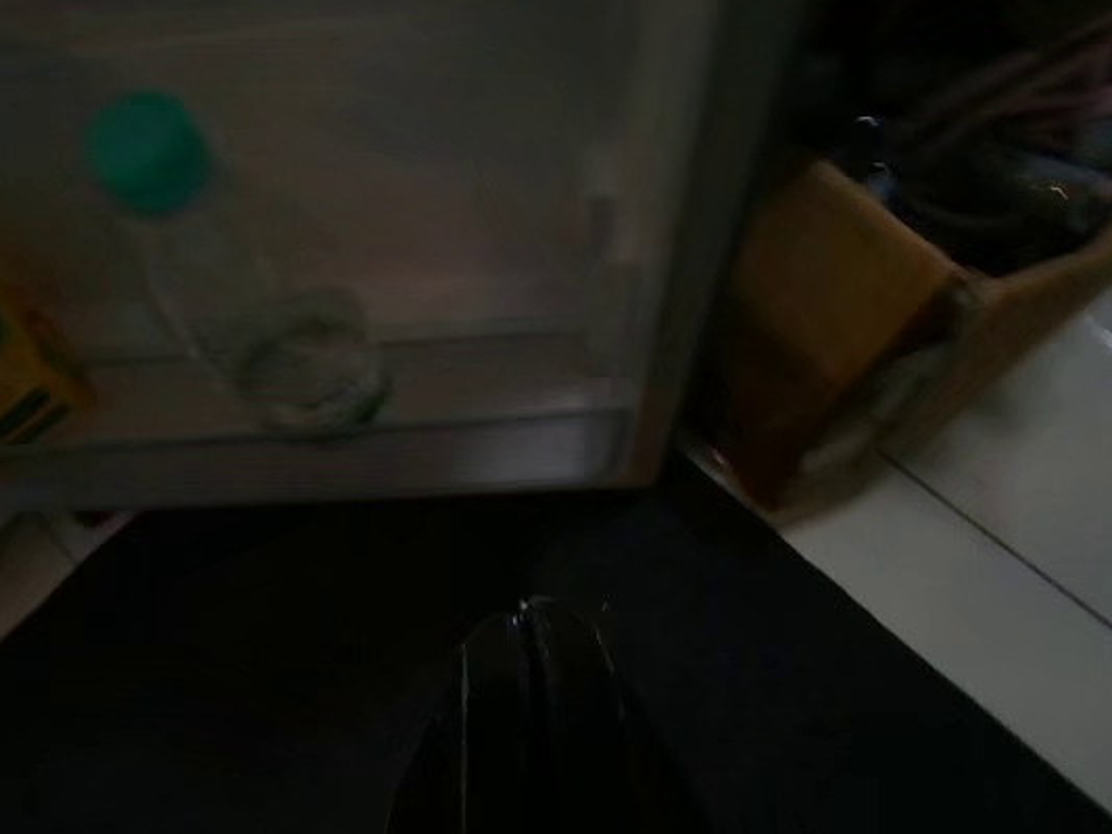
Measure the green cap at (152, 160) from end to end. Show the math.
Physical size ≈ 3.4 cm
Edges: (109, 102), (184, 203)
Size in pixels = √((184 - 109)² + (203 - 102)²) = 126 px
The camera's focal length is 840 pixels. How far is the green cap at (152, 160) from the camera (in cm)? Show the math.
Depth = focal length × physical size / size in pixels = 840 × 3.4 / 126 = 22.7 cm
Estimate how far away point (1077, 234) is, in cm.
42.6
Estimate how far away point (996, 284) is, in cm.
39.2
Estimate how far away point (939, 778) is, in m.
0.629
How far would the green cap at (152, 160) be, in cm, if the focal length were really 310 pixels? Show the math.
Depth = focal length × physical size / size in pixels = 310 × 3.4 / 126 = 8.4 cm
